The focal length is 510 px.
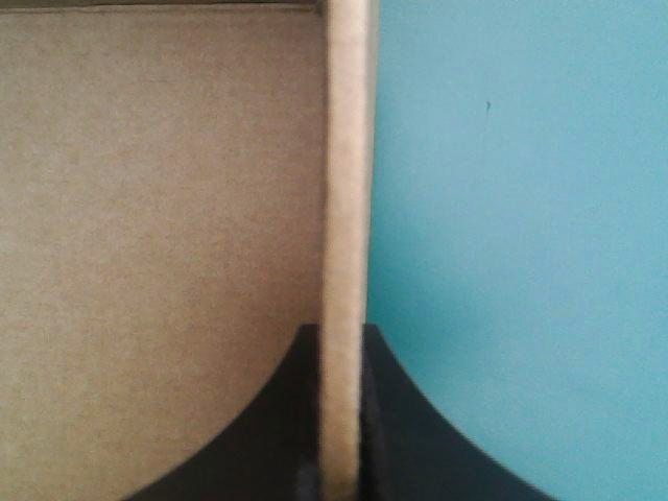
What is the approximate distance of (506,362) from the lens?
0.214 meters

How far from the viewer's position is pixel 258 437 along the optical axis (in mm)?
74

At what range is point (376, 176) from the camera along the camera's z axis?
0.218 meters

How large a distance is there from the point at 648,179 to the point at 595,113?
1.34 inches

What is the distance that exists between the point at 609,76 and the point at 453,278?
10.3cm

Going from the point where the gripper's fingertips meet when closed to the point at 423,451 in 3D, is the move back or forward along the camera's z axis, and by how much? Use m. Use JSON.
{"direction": "back", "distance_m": 0.051}

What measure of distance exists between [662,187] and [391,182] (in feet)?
0.354

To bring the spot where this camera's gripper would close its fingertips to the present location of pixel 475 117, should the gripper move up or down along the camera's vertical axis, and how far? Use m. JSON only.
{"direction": "up", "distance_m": 0.077}

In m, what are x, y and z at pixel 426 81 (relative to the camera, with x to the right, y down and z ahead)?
(0.039, -0.060, 0.216)

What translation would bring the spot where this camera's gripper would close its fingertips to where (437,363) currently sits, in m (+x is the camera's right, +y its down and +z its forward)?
(0.043, 0.025, 0.094)

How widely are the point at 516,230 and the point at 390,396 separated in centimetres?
14.6

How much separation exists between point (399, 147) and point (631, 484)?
167 millimetres

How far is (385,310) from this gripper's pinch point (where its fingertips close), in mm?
98

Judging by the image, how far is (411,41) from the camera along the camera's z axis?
21.6 cm

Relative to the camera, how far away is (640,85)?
210mm

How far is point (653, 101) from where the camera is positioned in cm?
21.0

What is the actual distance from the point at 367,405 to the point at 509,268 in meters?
0.147

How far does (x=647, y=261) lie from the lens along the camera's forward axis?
210 mm

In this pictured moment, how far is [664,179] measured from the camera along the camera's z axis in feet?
0.688

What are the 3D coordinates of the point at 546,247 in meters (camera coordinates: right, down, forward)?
(0.088, 0.009, 0.213)

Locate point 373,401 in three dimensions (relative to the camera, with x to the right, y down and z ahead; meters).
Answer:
(0.007, 0.029, 0.085)

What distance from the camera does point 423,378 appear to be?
0.217 m
